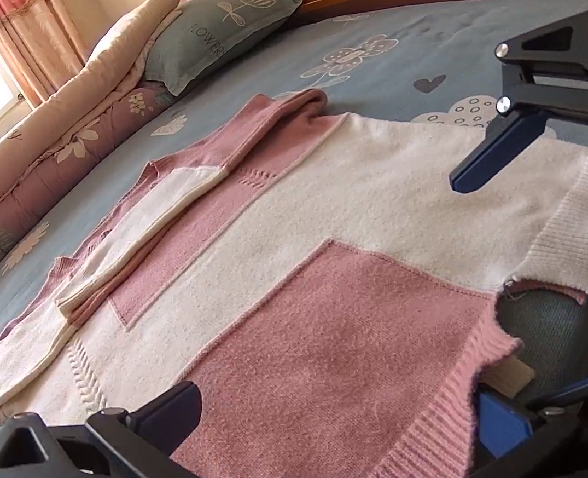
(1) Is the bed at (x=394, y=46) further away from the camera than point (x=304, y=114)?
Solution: yes
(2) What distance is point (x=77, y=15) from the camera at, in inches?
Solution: approx. 82.0 inches
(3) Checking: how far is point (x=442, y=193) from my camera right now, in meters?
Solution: approx. 0.259 meters
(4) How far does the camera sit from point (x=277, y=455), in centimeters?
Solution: approx. 17.3 centimeters
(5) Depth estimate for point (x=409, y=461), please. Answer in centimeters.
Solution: approx. 14.1 centimeters
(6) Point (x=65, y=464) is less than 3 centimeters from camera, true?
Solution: no
